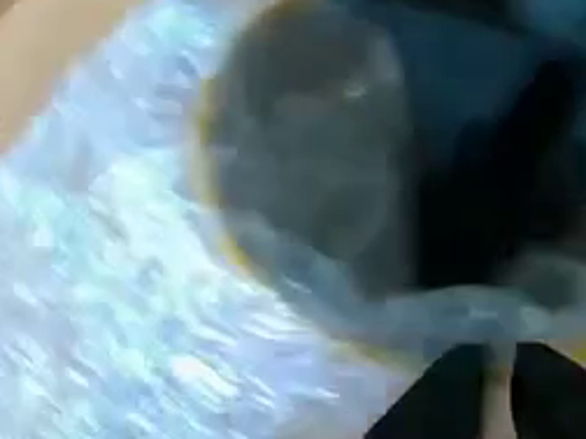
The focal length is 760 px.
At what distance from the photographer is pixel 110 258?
23.4 cm

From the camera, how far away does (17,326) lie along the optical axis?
233mm

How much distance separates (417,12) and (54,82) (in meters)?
0.162

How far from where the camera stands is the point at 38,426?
226 mm

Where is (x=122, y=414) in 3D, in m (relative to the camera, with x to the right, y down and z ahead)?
(-0.048, 0.056, 0.226)

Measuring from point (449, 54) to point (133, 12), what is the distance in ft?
0.533

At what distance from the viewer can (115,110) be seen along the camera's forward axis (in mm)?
250

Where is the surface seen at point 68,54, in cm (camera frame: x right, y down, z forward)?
(-7.0, -5.3, 25.9)

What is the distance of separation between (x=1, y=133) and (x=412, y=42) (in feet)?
0.538

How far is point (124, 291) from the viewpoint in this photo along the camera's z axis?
232 mm

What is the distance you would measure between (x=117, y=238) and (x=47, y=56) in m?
0.067

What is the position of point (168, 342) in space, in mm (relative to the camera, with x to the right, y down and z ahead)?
(-35, 36, 228)

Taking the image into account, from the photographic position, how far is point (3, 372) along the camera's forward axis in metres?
0.230

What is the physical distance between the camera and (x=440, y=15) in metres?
0.123

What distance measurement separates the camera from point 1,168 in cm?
24.7

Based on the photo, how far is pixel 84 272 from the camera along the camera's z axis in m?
0.235
